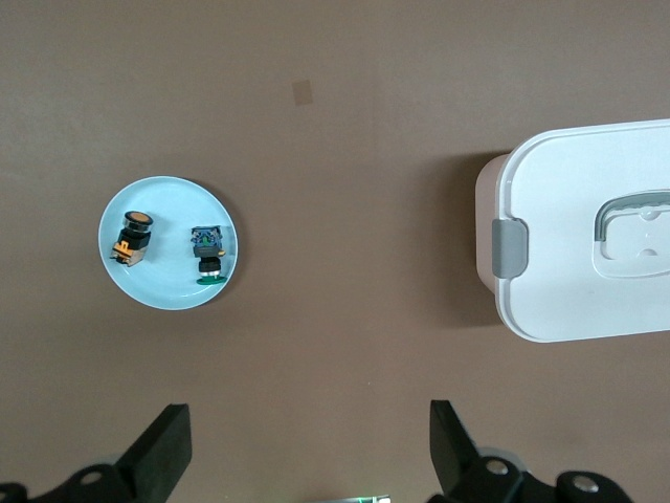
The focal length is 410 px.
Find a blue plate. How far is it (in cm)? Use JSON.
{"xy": [161, 282], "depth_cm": 57.2}
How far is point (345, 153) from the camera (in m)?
0.549
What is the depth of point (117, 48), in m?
0.505
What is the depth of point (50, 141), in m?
0.526
